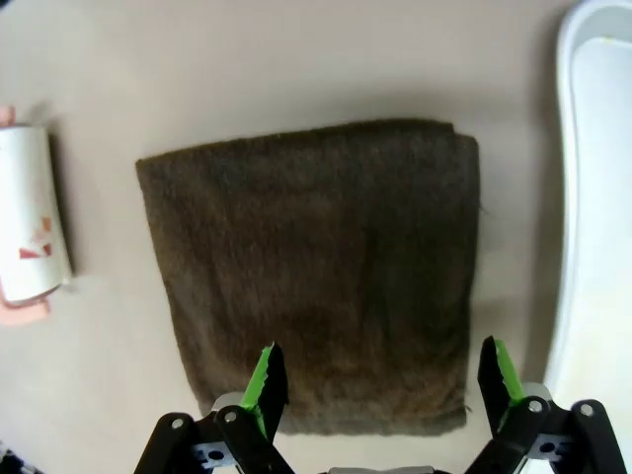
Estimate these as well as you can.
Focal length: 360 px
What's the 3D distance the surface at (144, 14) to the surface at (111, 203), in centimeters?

About 11.3 cm.

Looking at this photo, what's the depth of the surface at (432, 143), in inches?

About 5.4 in.

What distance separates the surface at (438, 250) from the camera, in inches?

About 6.0 in.

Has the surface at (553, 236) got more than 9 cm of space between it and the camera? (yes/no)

Yes.

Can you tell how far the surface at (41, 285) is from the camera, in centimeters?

About 17.6 cm.

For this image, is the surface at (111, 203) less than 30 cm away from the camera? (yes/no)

Yes.

